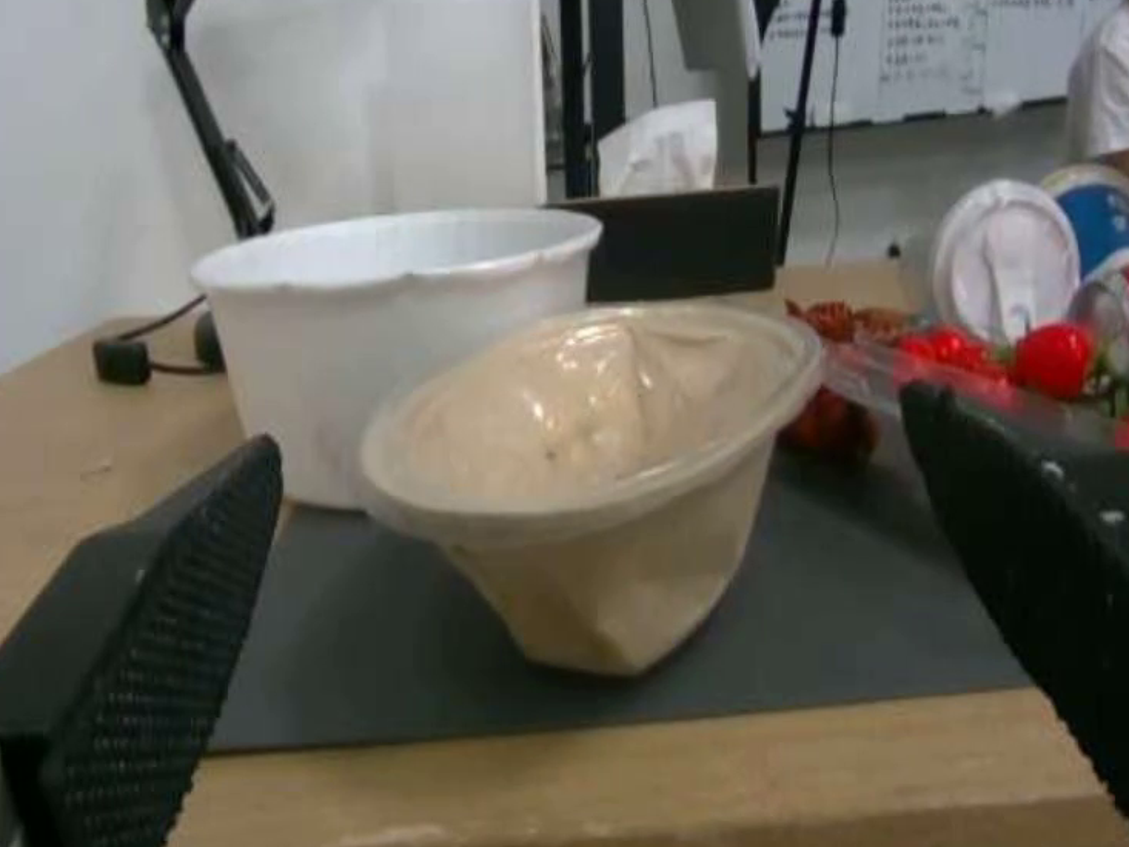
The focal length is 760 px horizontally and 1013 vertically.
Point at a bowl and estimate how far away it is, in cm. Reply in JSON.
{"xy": [341, 311], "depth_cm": 31.7}
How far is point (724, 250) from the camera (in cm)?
71.4
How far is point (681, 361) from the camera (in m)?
0.34
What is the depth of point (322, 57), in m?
0.77
